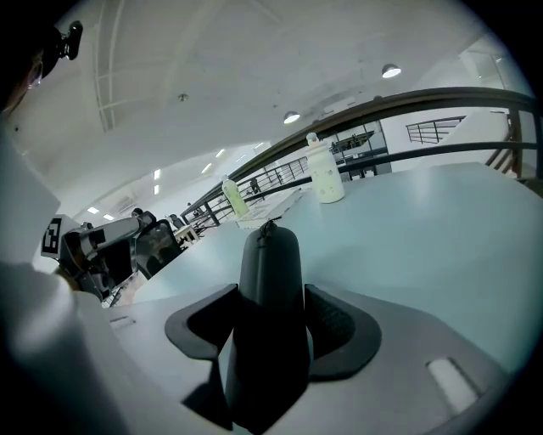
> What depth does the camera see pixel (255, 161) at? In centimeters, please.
72.2 centimeters
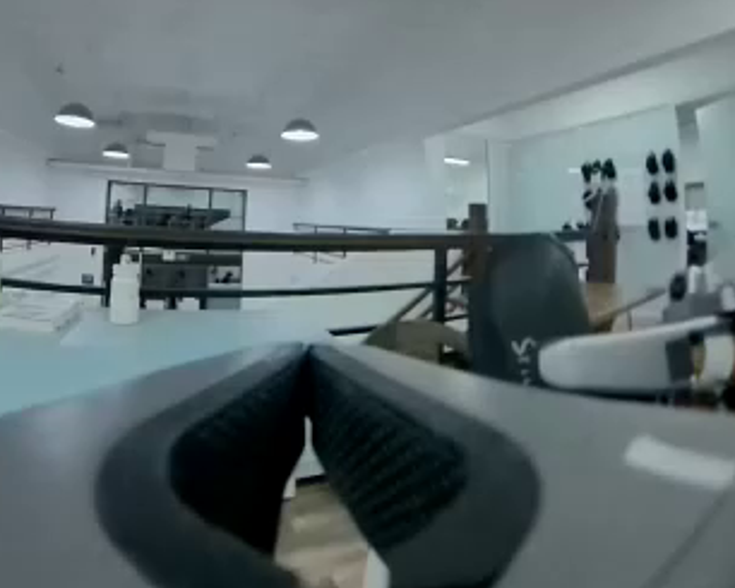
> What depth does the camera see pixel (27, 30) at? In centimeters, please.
235.5 centimeters
